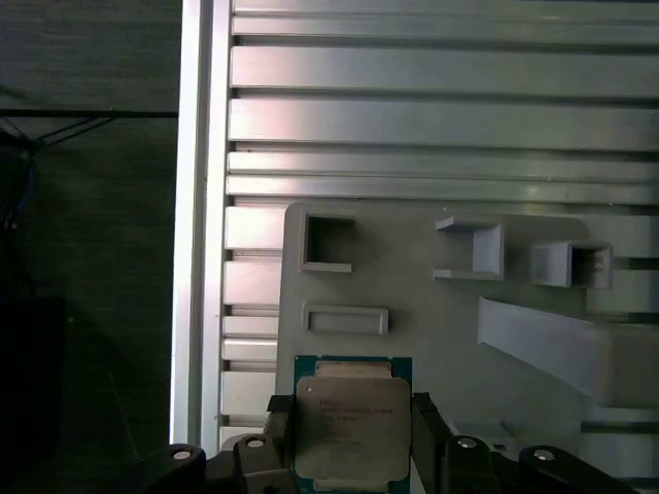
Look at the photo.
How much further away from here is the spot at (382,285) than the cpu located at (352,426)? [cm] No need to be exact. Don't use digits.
Fourteen centimetres
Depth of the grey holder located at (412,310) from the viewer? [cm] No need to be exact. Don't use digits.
Twenty-nine centimetres
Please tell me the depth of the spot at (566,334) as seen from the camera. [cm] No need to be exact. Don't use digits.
Eighteen centimetres
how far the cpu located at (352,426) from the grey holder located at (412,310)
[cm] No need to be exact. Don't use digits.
Fifteen centimetres
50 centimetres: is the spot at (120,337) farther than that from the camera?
Yes
